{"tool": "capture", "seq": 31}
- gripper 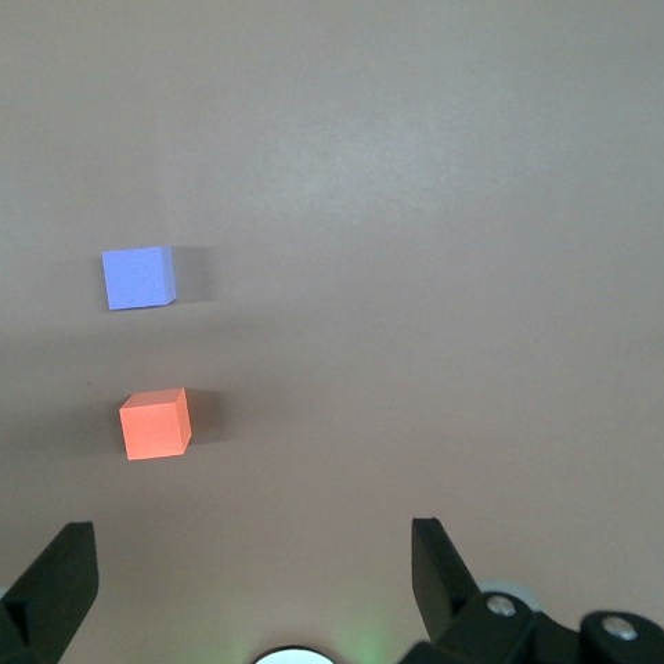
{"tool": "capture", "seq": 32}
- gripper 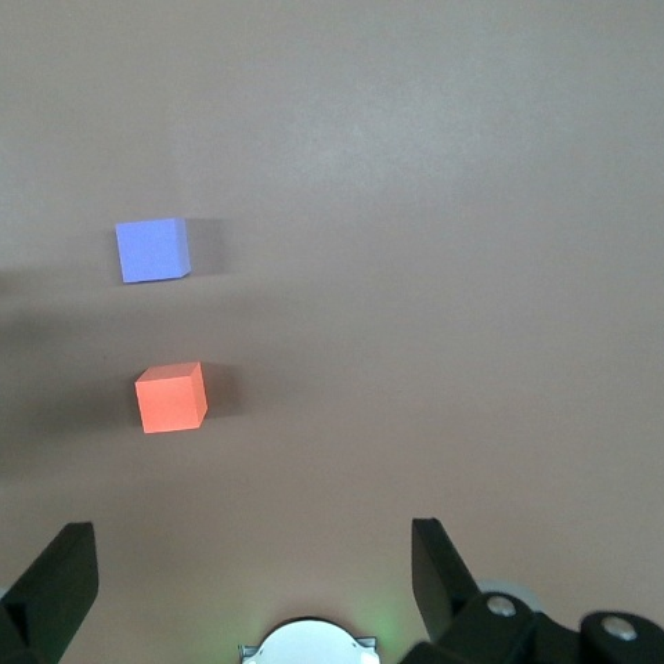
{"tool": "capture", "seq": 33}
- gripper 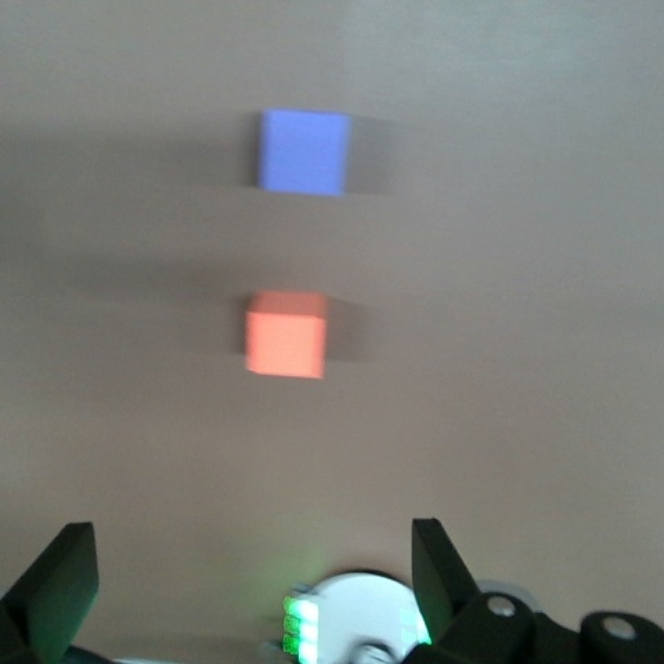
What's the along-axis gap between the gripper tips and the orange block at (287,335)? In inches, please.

12.4

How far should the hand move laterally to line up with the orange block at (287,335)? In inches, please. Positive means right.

0.4

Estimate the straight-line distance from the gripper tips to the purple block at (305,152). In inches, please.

12.5

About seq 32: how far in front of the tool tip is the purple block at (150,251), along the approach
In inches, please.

15.5

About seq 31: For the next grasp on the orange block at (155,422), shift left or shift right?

left

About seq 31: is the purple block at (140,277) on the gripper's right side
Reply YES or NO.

NO.

